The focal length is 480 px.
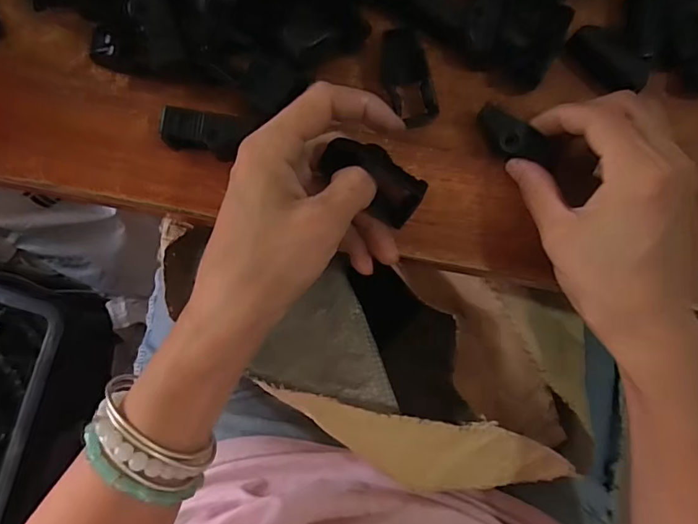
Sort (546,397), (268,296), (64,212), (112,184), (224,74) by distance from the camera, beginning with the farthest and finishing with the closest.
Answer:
(64,212) > (546,397) > (112,184) > (224,74) > (268,296)

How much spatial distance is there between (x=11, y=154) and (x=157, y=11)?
114 mm

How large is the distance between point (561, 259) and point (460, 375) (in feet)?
0.48

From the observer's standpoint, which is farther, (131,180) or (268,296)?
(131,180)

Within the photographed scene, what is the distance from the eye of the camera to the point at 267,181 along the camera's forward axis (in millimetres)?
194

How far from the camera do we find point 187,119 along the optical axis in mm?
243

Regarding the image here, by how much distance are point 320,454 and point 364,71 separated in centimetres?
25.9

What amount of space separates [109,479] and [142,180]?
149 mm

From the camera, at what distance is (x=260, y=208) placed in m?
0.19

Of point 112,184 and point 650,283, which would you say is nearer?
point 650,283

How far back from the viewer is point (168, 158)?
0.865 ft

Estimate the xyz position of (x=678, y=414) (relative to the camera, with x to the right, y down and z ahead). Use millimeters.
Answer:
(147, 68, 215)

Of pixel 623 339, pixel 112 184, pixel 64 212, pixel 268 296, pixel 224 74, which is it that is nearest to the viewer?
pixel 268 296

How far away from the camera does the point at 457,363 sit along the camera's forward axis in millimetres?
347

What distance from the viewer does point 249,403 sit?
36.6 cm

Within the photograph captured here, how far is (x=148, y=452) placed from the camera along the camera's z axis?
0.689ft

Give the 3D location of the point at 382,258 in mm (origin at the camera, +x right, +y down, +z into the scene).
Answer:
(16, -2, 229)

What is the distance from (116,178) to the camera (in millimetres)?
261

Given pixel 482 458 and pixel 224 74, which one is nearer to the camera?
pixel 224 74

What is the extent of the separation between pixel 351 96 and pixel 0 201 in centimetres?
66.1

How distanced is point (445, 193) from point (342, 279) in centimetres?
13.7

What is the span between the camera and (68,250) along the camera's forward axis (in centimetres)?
72.8

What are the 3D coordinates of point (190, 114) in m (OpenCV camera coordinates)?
(-0.080, -0.075, 0.244)
